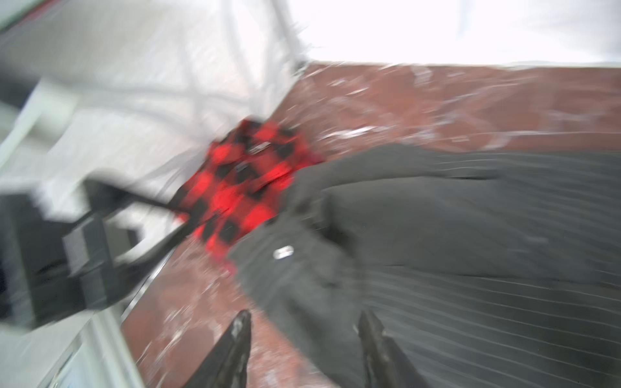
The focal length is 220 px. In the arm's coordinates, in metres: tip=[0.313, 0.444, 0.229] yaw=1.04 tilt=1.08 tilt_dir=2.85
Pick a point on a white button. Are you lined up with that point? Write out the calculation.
White button: pixel (285, 251)
Going straight down, the gripper lands at: (372, 334)
Gap right in the picture ≈ -0.078 m
Gap up in the picture ≈ 0.081 m
Picture right, in the arm's axes = (cos(yaw), sin(yaw)) = (cos(1.04), sin(1.04)) = (0.506, 0.862)
Picture up, in the arm's axes = (-sin(yaw), cos(yaw)) = (-0.862, 0.506)
Move = gap right * picture right + gap up * picture up = -0.078 * (0.506, 0.862) + 0.081 * (-0.862, 0.506) = (-0.109, -0.026) m
Target = tip + move = (0.313, 0.444) + (-0.109, -0.026) = (0.204, 0.418) m
Length of the move = sqrt((-0.109)^2 + (-0.026)^2) = 0.112 m
Lined up (within 0.02 m)? 0.112 >= 0.02, so no
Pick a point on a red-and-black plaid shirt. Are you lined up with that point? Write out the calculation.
Red-and-black plaid shirt: pixel (229, 196)
Going straight down, the gripper lands at: (372, 334)
Gap right in the picture ≈ -0.193 m
Gap up in the picture ≈ 0.191 m
Picture right, in the arm's axes = (cos(yaw), sin(yaw)) = (cos(1.04), sin(1.04)) = (0.506, 0.862)
Picture up, in the arm's axes = (-sin(yaw), cos(yaw)) = (-0.862, 0.506)
Move = gap right * picture right + gap up * picture up = -0.193 * (0.506, 0.862) + 0.191 * (-0.862, 0.506) = (-0.262, -0.070) m
Target = tip + move = (0.313, 0.444) + (-0.262, -0.070) = (0.051, 0.374) m
Length of the move = sqrt((-0.262)^2 + (-0.070)^2) = 0.271 m
Lined up (within 0.02 m)? 0.271 >= 0.02, so no
